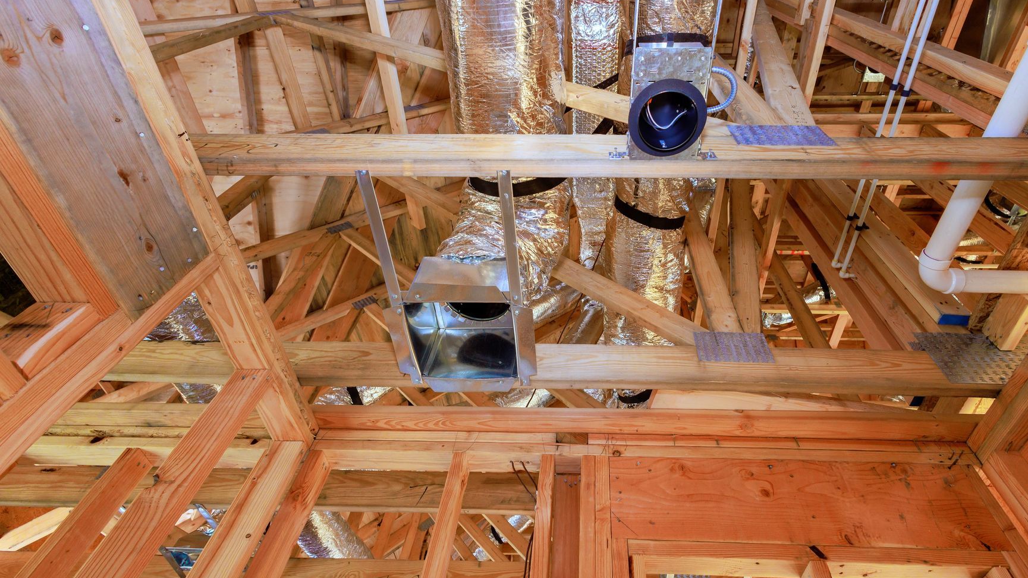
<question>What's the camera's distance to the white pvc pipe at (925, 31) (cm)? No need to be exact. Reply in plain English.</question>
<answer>Its depth is about 177 centimeters.</answer>
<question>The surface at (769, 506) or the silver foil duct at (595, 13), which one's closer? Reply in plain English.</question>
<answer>Going with the surface at (769, 506).</answer>
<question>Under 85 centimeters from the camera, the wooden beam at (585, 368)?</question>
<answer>No</answer>
